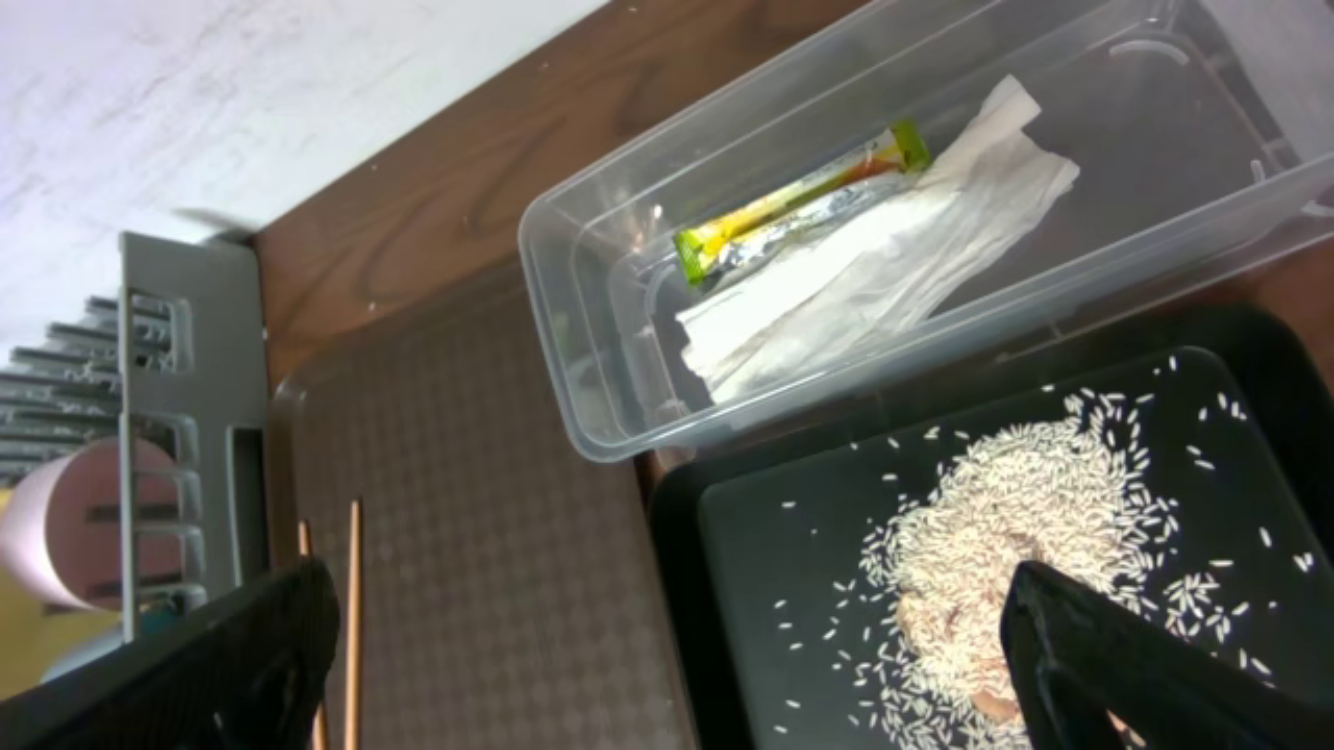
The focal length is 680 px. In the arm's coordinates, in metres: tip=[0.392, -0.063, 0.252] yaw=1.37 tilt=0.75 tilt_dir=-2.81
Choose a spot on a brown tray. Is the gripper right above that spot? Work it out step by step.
Brown tray: at (515, 636)
Spot straight below the gripper: (895, 544)
Offset right in the image ≈ -0.217 m
Offset up in the image ≈ -0.059 m
Image right, in the arm's axes = (cos(yaw), sin(yaw)) = (cos(1.37), sin(1.37)) = (0.199, 0.980)
Image up, in the arm's axes = (-sin(yaw), cos(yaw)) = (-0.980, 0.199)
Move = offset right × image right + offset up × image up = -0.217 × (0.199, 0.980) + (-0.059) × (-0.980, 0.199) = (0.015, -0.224) m
Target = tip + move = (0.392, -0.063) + (0.015, -0.224) = (0.407, -0.287) m
Length of the move = √(0.015² + (-0.224)²) = 0.225 m
Lined up (within 0.02 m)? 0.225 ≥ 0.02, so no
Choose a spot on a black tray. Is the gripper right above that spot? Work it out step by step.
Black tray: at (1253, 353)
Spot straight below the gripper: (895, 544)
Offset right in the image ≈ 0.146 m
Offset up in the image ≈ 0.080 m
Image right, in the arm's axes = (cos(yaw), sin(yaw)) = (cos(1.37), sin(1.37)) = (0.199, 0.980)
Image up, in the arm's axes = (-sin(yaw), cos(yaw)) = (-0.980, 0.199)
Move = offset right × image right + offset up × image up = 0.146 × (0.199, 0.980) + 0.080 × (-0.980, 0.199) = (-0.049, 0.159) m
Target = tip + move = (0.392, -0.063) + (-0.049, 0.159) = (0.343, 0.096) m
Length of the move = √((-0.049)² + 0.159²) = 0.166 m
Lined up (within 0.02 m)? 0.166 ≥ 0.02, so no
